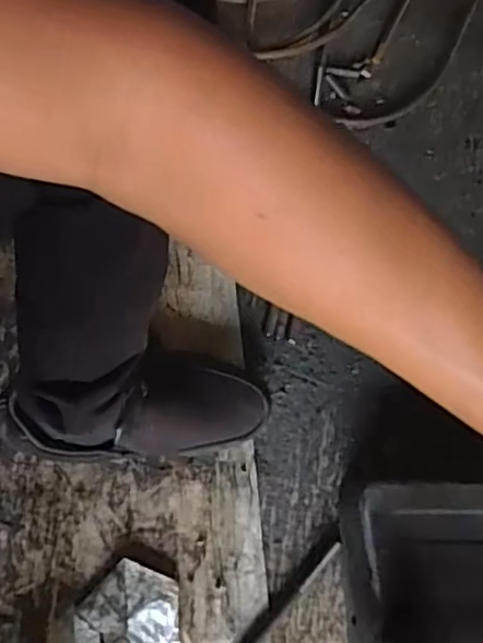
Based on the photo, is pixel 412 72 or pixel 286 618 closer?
pixel 286 618

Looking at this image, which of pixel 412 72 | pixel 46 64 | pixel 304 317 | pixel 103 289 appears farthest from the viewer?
pixel 412 72

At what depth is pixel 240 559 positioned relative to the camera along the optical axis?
651 millimetres

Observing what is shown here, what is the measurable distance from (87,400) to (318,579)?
294 millimetres

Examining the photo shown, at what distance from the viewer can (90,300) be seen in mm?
477

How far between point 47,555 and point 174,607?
12.6 cm

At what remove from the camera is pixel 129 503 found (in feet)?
2.13

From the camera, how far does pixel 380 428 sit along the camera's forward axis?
0.70 m

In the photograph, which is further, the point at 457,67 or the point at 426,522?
the point at 457,67

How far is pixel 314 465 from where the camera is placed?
0.69 m

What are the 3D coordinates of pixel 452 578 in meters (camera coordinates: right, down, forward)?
(0.176, 0.215, 0.618)

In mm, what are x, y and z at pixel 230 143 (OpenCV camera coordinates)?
(-4, -57, 201)

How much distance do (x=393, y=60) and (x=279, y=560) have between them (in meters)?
0.62

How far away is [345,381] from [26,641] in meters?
0.39

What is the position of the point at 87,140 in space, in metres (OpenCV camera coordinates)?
(-0.049, -0.058, 0.197)

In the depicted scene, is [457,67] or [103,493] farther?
[457,67]

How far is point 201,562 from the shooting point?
0.64 m

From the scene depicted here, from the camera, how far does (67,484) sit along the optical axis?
2.116ft

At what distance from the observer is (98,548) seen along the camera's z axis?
2.074 ft

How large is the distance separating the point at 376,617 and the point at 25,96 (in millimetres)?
542

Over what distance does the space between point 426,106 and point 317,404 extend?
1.353 ft

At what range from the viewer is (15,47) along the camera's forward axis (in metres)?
0.17

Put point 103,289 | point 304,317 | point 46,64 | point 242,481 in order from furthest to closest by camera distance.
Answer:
point 242,481 → point 103,289 → point 304,317 → point 46,64
